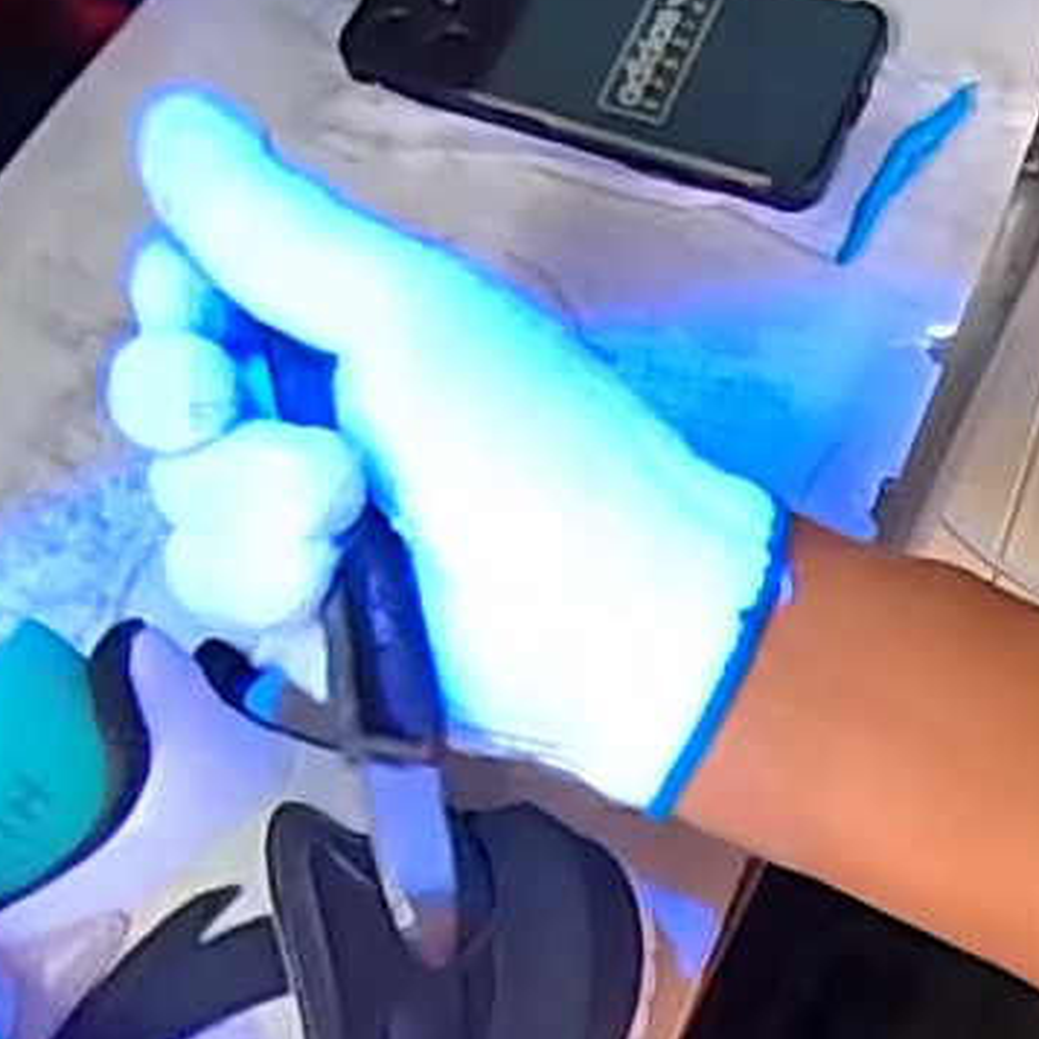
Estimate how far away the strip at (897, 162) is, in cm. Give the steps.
Edge pixels: (974, 82), (834, 261)
True size ≈ 7.1 cm
Size in the image = sqrt((974 - 834)^2 + (261 - 82)^2) = 227 px
Focal length ≈ 1660 px
Distance = focal length * true size / size in the image = 1660 * 7.1 / 227 = 51.9 cm
